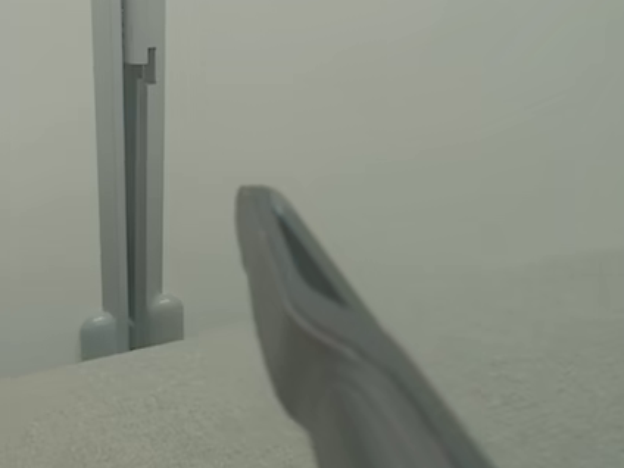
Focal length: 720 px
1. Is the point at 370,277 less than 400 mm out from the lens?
no
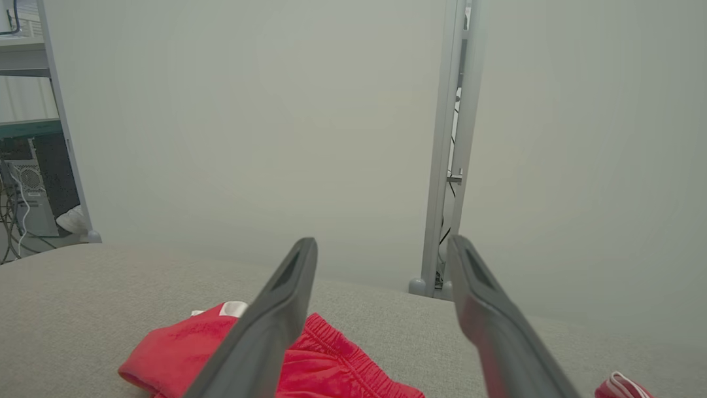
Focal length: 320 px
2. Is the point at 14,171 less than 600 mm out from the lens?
no
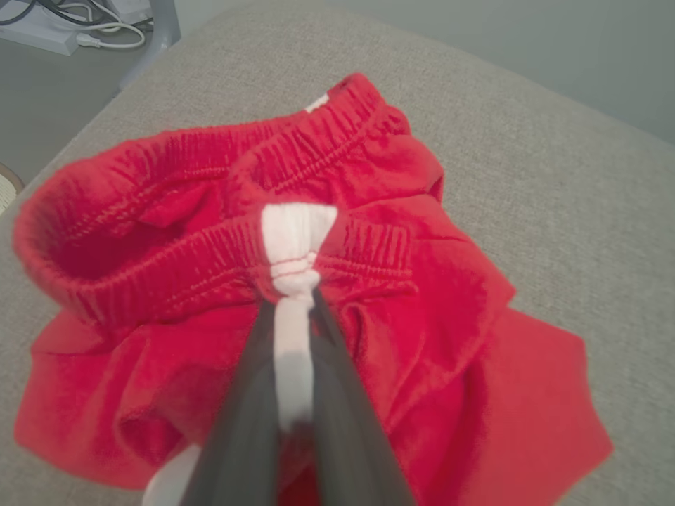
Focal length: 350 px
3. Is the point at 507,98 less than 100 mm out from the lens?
no
